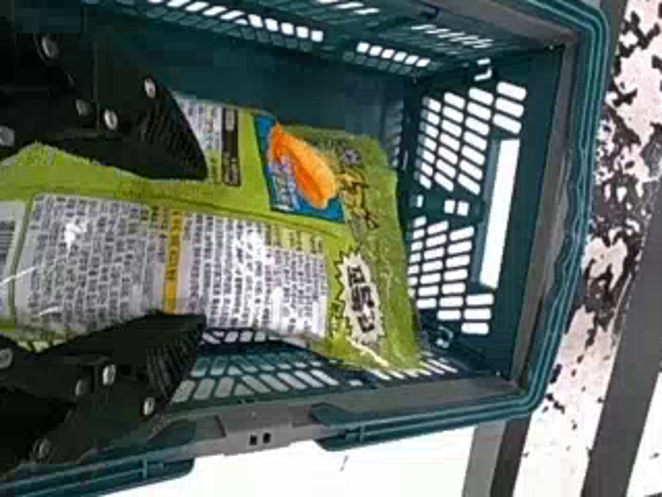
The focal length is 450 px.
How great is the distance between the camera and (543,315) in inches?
8.81

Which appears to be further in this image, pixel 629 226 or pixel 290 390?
pixel 629 226

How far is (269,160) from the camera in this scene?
238 mm

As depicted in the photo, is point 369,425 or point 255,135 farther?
point 255,135

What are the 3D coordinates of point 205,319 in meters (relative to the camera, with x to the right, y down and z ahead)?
(-0.054, 0.031, 0.197)

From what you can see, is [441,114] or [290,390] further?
[441,114]

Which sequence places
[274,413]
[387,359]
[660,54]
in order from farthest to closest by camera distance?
[660,54] → [387,359] → [274,413]

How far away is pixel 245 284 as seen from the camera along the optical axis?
0.202 m

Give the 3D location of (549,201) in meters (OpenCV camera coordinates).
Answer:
(0.110, -0.023, 0.220)

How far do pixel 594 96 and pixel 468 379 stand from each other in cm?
15.5

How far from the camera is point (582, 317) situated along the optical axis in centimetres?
159.1

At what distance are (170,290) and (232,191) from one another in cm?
5.8

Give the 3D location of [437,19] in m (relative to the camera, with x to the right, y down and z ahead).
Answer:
(0.051, -0.110, 0.212)

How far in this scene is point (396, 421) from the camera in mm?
198

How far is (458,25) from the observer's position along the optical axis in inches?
8.51

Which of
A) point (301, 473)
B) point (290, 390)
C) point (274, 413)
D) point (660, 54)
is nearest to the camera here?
point (274, 413)

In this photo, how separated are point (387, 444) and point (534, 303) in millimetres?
235

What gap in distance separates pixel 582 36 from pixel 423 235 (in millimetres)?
160

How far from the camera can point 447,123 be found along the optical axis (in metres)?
0.301

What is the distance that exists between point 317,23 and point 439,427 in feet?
0.713

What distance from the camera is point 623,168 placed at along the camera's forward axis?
1.529 m

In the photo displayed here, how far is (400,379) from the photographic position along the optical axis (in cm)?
23.2

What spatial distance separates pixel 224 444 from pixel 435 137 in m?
0.237
